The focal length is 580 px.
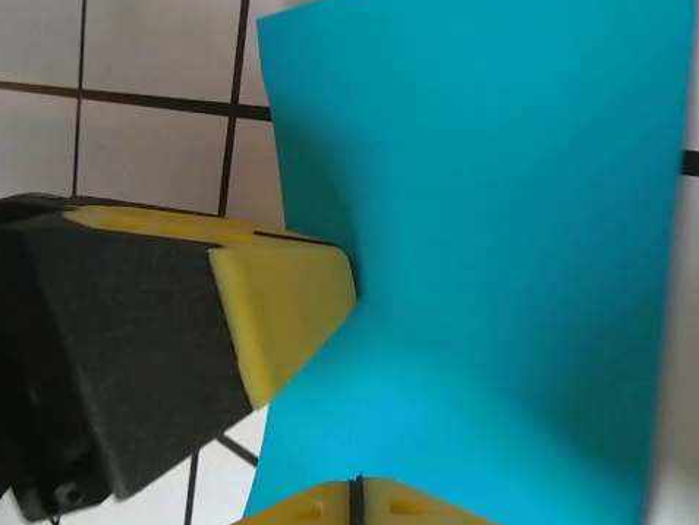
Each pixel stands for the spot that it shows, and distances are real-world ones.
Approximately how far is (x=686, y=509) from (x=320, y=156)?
0.357ft

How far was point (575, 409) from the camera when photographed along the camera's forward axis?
0.357 feet

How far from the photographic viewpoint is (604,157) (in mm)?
105

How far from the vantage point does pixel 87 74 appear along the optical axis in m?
0.229

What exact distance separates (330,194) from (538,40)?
0.194ft

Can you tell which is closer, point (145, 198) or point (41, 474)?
point (41, 474)

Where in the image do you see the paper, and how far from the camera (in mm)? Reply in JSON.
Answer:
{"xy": [493, 235], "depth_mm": 119}

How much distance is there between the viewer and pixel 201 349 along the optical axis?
0.378 feet

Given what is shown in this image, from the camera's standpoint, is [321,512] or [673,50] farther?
[673,50]

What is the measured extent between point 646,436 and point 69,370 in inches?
4.25

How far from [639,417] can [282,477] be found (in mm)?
99

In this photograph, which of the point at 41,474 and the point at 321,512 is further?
the point at 41,474

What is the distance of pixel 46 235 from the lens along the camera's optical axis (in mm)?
105

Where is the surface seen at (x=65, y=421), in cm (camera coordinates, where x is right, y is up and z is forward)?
(-5.8, -3.3, 11.6)

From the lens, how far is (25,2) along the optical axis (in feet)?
0.868

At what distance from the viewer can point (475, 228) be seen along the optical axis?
0.400 feet

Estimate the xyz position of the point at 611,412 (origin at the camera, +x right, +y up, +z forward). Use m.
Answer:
(0.048, -0.028, 0.105)

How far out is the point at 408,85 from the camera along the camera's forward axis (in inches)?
5.19
